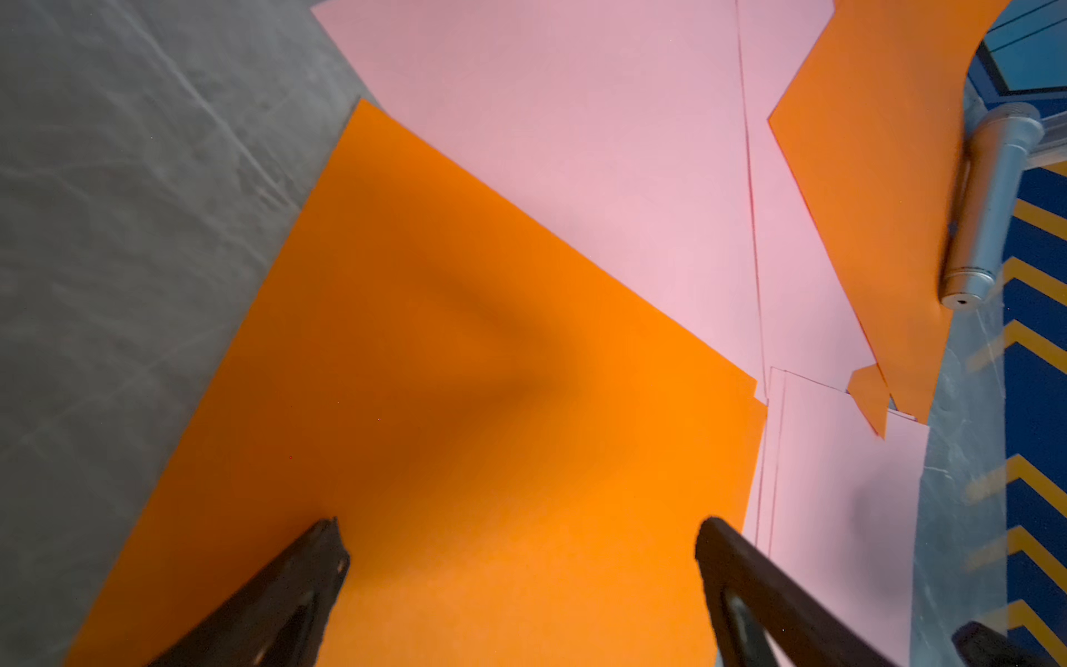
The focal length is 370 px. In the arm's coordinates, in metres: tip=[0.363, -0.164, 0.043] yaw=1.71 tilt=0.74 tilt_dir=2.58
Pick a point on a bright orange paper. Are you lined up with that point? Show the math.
Bright orange paper: pixel (453, 392)
Spot straight below the gripper: (480, 504)
Offset right in the picture ≈ -0.010 m
Offset up in the picture ≈ 0.033 m
Picture right, in the arm's axes = (cos(yaw), sin(yaw)) = (cos(1.71), sin(1.71)) = (-0.139, 0.990)
Picture up, in the arm's axes = (-sin(yaw), cos(yaw)) = (-0.990, -0.139)
Move = offset right × picture right + offset up × picture up = -0.010 × (-0.139, 0.990) + 0.033 × (-0.990, -0.139) = (-0.031, -0.014) m
Target = tip + move = (0.363, -0.164) + (-0.031, -0.014) = (0.332, -0.178) m
Distance to move = √((-0.031)² + (-0.014)²) = 0.034 m
Lined up (within 0.02 m)? 0.034 ≥ 0.02, so no
